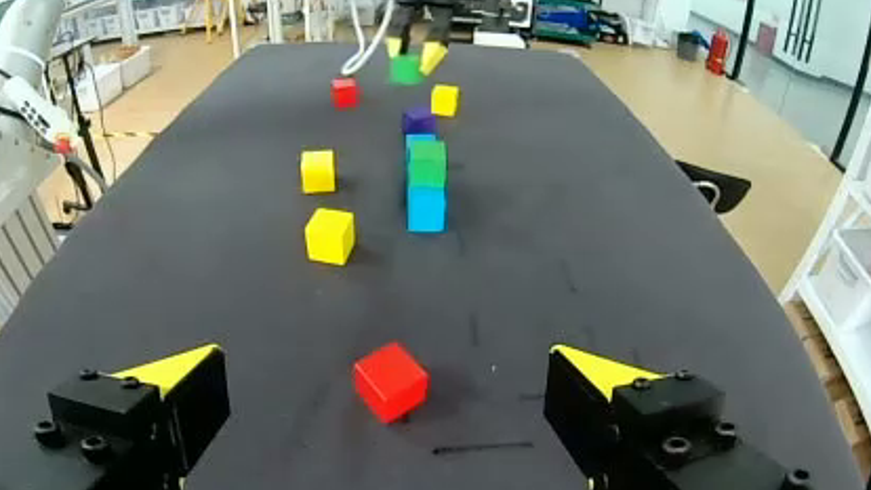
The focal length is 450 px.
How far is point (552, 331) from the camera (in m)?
0.291
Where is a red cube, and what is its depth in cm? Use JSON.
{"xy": [392, 381], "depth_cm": 22.6}
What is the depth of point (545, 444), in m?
0.219
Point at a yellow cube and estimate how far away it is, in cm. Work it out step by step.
Pixel: (331, 232)
Endpoints: (330, 209), (330, 263)
Span in pixels = 263 − 209 = 54 px
Physical span ≈ 4.3 cm
Depth = focal length × physical span ÷ span in pixels = 450 × 4.3 ÷ 54 = 35.8 cm
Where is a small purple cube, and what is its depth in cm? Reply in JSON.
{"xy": [419, 123], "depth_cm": 50.5}
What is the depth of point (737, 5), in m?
3.338
